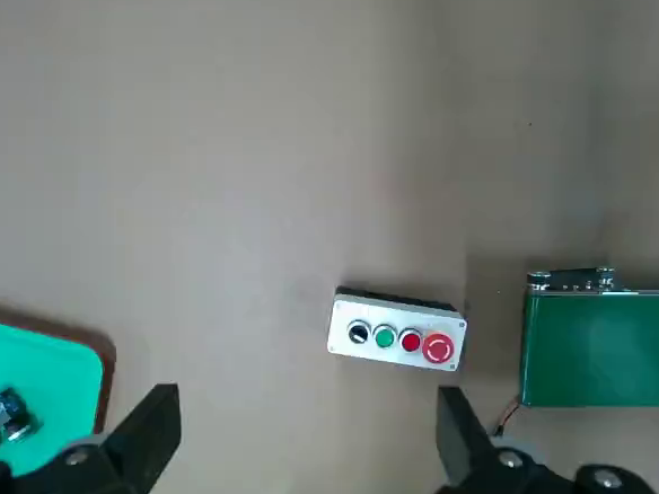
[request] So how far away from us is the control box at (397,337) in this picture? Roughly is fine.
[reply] 0.55 metres
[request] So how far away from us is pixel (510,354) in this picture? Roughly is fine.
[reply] 0.62 metres
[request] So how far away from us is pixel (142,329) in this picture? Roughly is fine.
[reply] 0.63 metres
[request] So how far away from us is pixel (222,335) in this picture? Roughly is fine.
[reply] 0.63 metres
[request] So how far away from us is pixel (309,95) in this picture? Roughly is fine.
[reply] 0.57 metres
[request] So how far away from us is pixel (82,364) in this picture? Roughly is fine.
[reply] 0.63 metres
